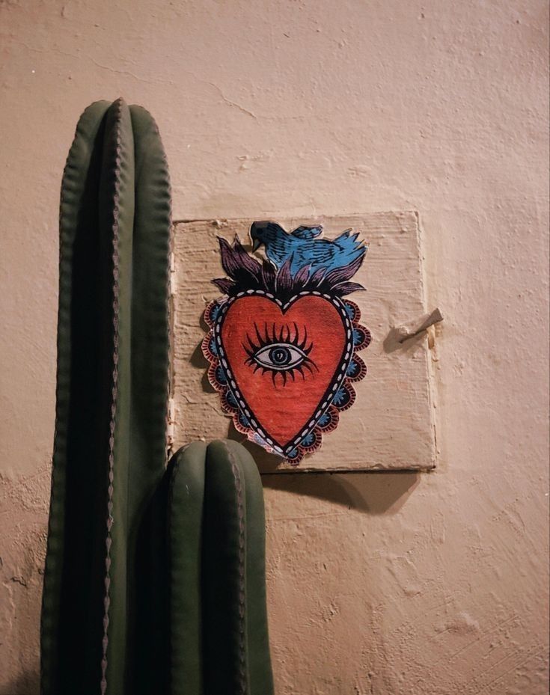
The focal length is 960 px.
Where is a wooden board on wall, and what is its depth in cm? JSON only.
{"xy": [389, 362], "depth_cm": 119.4}
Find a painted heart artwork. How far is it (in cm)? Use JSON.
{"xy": [287, 336], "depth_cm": 120.7}
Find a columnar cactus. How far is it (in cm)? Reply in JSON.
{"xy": [218, 573], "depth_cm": 88.2}
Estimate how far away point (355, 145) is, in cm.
127.9
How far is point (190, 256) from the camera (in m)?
1.229
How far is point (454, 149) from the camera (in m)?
1.277
